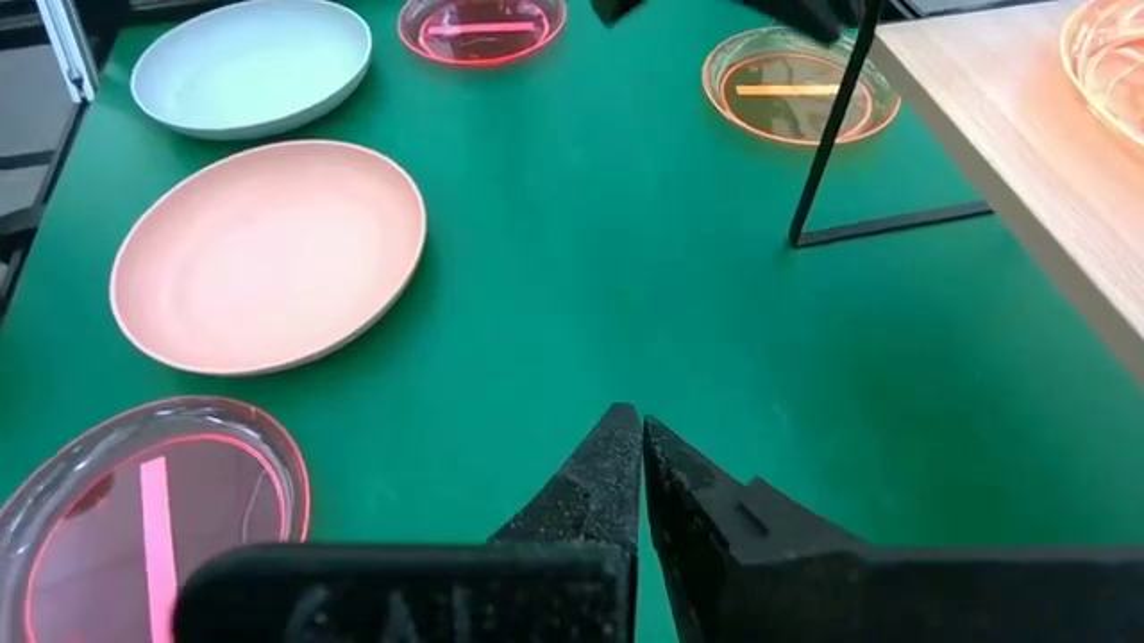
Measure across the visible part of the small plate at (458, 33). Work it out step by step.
Actual size: about 14.0 cm
Edges: (399, 33), (556, 33)
Apparent size = 556 - 399 = 157 px
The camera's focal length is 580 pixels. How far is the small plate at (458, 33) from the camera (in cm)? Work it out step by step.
Depth = focal length * actual size / apparent size = 580 * 14.0 / 157 = 51.7 cm
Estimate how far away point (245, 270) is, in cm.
37.3
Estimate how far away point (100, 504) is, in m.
0.292
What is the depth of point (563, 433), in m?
0.315
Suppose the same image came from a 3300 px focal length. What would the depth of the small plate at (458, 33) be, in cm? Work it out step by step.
Depth = focal length * actual size / apparent size = 3300 * 14.0 / 157 = 294.3 cm
